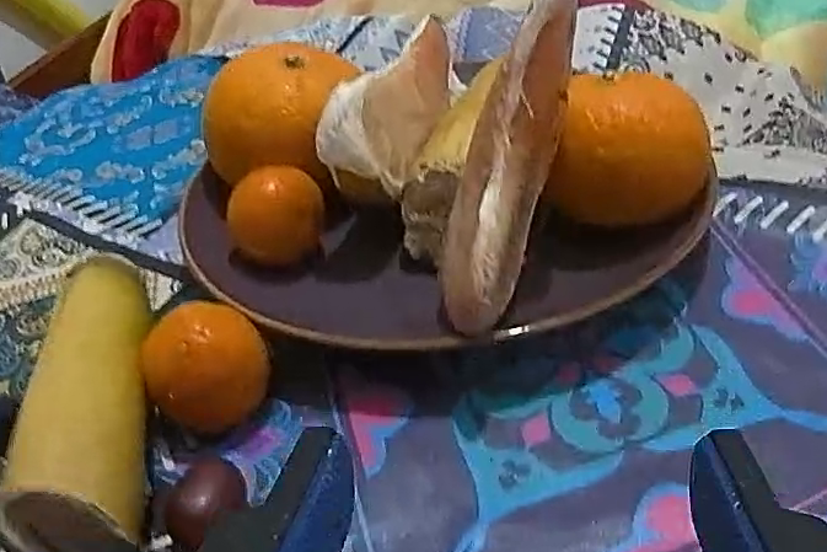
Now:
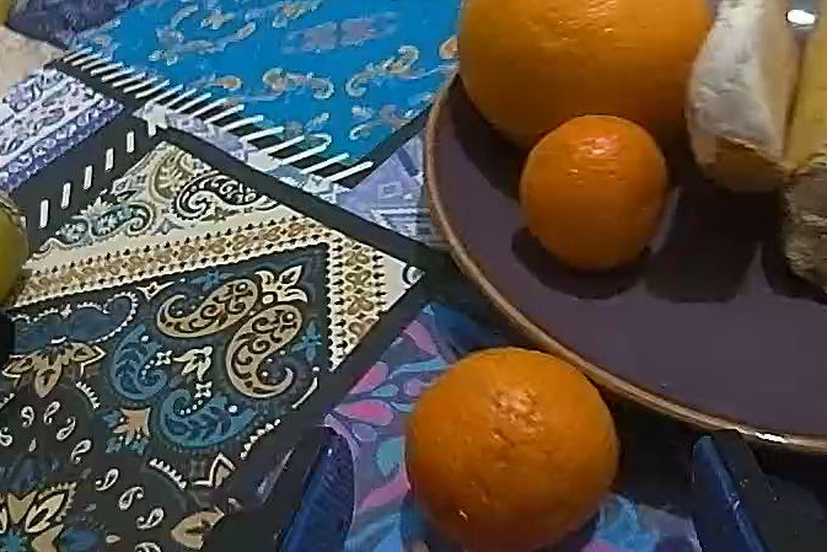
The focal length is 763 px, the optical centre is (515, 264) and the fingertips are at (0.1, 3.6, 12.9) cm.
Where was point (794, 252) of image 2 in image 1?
[408, 242]
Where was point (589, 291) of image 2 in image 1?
[278, 281]
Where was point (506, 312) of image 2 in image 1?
[210, 290]
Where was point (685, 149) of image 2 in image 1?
[330, 181]
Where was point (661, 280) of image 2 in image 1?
[329, 271]
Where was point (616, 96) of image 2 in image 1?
[293, 154]
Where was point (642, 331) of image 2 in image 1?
[305, 300]
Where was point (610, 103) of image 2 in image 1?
[287, 159]
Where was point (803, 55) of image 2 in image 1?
[449, 110]
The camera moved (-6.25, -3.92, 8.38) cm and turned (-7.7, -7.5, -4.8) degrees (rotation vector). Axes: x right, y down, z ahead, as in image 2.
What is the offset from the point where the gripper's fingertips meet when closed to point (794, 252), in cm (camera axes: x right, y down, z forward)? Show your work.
Same point in image 1: (408, 242)
Lens distortion: small
With the camera's turn undone = (408, 242) rotated by (7.7, 7.5, 4.8) degrees = (514, 134)
Disparity in x = 514 - 794 = -280 px
Pixels from centre = 514 - 515 = -1 px
Depth = (focal length * move right - pixels from centre * move ahead) / disparity = (763 * (-6.25) - (-1) * 8.38) / (-280) = (-4768.75 - (-8.38)) / (-280) = -4760.37 / (-280) = 17.0 cm
Right of the camera: about 6.5 cm
Down from the camera: about -0.3 cm
Offset = (right, down, depth) - fingertips = (6.5, -0.3, 17.0) - (0.1, 3.6, 12.9) = (6.4, -3.9, 4.1) cm
If I closed now, would that point be between the fingertips? no
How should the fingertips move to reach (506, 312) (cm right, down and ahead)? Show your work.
Same point in image 1: (210, 290)
Lens distortion: too large to triangulate
Depth by eye: about 14.8 cm
Right of the camera = (x - centre x) * depth / focal length = (506 - 515) * 14.8 / 763 = -0.2 cm
Down from the camera = (y - centre y) * depth / focal length = (312 - 264) * 14.8 / 763 = 0.9 cm
Offset = (right, down, depth) - fingertips = (-0.2, 0.9, 14.8) - (0.1, 3.6, 12.9) = (-0.3, -2.7, 1.9) cm
If I closed now, would that point be between the fingertips? no
